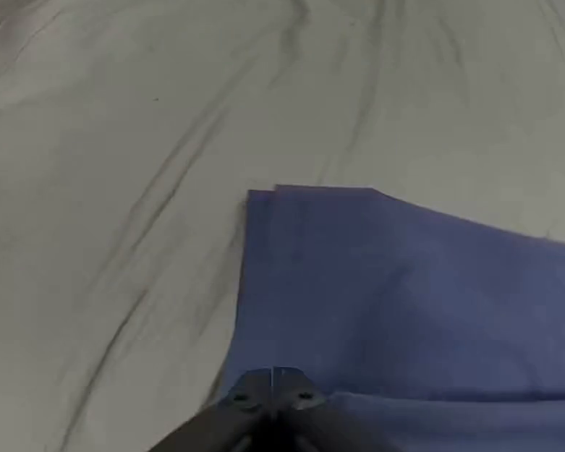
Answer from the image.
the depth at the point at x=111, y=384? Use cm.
About 18.6 cm from the camera.

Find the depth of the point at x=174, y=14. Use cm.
I'd estimate 33.2 cm.

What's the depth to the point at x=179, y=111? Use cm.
That's 27.7 cm.

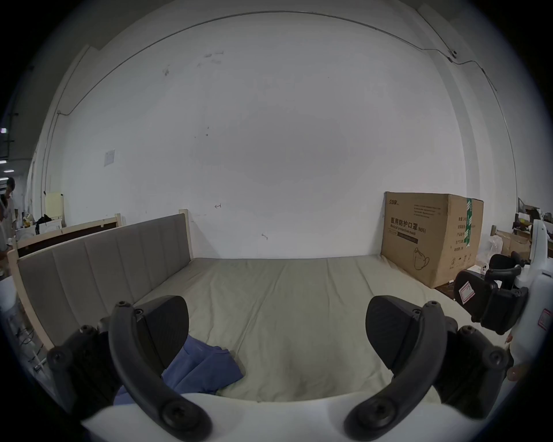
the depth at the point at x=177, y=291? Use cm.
About 68.1 cm from the camera.

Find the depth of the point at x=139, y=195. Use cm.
I'd estimate 110.9 cm.

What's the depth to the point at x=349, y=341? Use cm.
That's 39.6 cm.

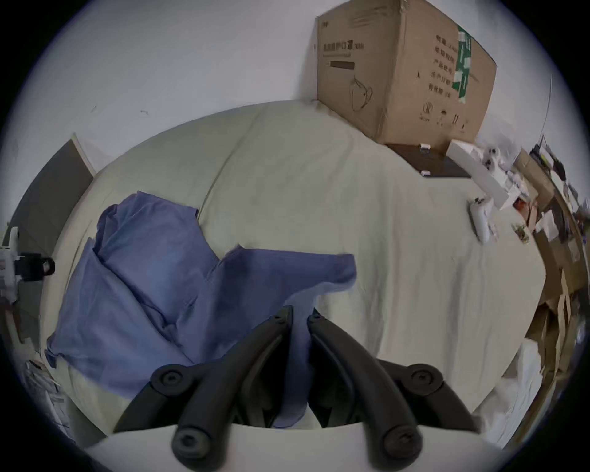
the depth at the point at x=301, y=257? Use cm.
About 20.1 cm from the camera.

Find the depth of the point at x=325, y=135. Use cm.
I'd estimate 41.4 cm.

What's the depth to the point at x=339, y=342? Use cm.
That's 6.8 cm.

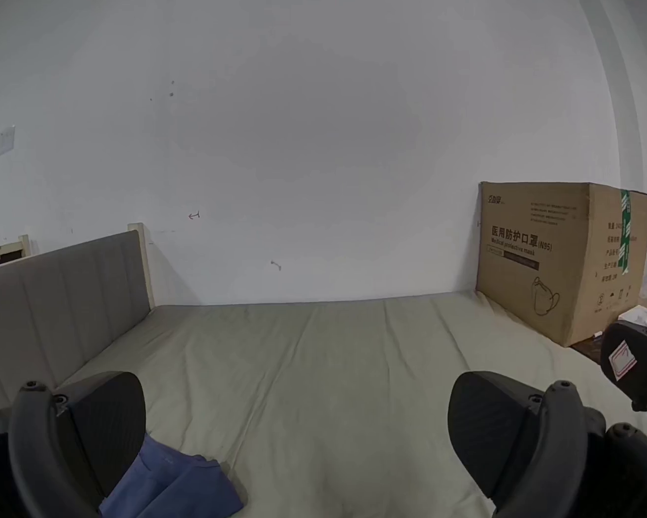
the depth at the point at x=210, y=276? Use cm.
About 112.1 cm from the camera.

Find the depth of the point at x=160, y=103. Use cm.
I'd estimate 93.5 cm.

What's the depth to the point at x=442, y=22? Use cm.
That's 93.2 cm.

